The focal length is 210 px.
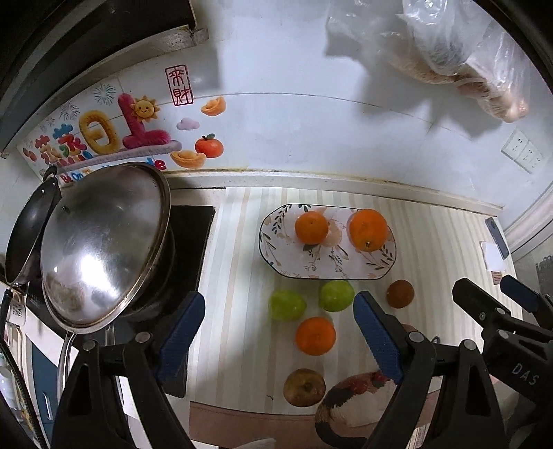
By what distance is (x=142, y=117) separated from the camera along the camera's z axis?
0.313 m

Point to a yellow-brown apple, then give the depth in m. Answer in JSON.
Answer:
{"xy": [304, 386], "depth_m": 0.248}

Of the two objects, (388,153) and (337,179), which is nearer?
(388,153)

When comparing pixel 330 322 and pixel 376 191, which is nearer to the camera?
pixel 330 322

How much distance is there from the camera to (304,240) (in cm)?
39.1

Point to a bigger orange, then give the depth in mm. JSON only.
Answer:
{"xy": [368, 229], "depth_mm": 352}

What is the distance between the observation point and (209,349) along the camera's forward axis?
1.042 feet

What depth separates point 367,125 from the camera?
33.1 centimetres

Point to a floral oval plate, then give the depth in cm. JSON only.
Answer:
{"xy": [345, 269], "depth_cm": 38.4}

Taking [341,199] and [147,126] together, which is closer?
[147,126]

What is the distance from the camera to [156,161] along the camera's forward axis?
1.398 ft

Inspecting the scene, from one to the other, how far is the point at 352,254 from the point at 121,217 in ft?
1.364

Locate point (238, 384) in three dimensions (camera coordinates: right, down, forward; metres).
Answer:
(-0.068, 0.255, 0.290)

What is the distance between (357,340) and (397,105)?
1.399 feet

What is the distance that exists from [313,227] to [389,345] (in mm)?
315

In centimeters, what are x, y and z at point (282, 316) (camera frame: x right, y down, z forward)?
(0.7, 13.0, 31.7)

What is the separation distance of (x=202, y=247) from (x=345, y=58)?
1.403 feet

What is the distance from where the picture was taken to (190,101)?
299mm

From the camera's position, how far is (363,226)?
1.174ft

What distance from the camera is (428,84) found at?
220mm

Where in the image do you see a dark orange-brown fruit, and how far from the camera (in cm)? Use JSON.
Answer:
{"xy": [400, 294], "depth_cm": 32.3}

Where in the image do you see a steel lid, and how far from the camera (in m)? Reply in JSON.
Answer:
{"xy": [100, 249], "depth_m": 0.217}
